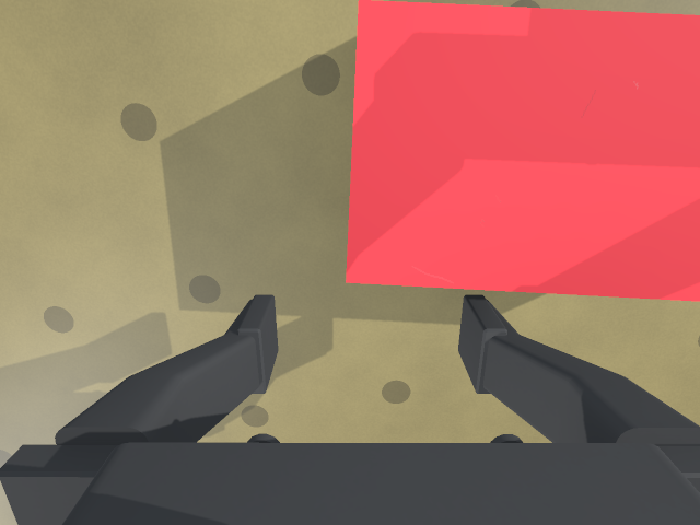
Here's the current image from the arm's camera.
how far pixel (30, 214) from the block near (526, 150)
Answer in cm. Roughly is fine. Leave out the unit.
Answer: 16
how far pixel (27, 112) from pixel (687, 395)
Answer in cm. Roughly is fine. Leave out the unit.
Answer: 25
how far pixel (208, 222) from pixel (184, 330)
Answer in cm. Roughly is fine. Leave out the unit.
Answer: 4
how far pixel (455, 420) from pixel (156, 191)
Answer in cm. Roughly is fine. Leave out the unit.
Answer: 14
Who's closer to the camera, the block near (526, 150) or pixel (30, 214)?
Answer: block near (526, 150)
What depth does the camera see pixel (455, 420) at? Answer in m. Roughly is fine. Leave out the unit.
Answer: 0.17
